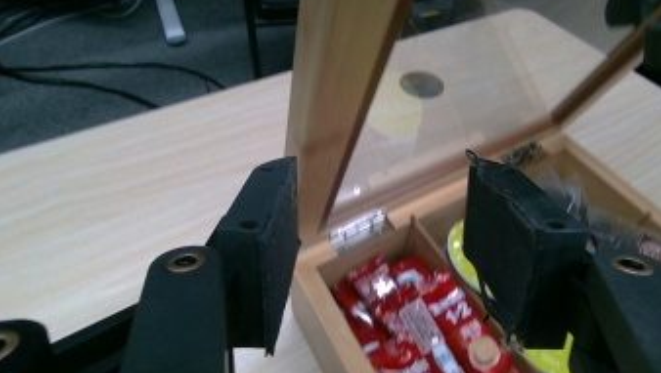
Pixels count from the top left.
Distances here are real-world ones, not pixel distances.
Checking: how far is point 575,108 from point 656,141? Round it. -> approx. 21 cm
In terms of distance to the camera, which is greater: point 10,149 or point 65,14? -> point 65,14
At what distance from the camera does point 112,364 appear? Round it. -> approx. 6 cm
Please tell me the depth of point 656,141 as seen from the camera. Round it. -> approx. 41 cm
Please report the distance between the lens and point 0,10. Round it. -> approx. 178 cm
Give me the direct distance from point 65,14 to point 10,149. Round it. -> approx. 80 cm
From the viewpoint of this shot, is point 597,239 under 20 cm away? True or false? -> false
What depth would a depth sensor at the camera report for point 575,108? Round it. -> approx. 28 cm
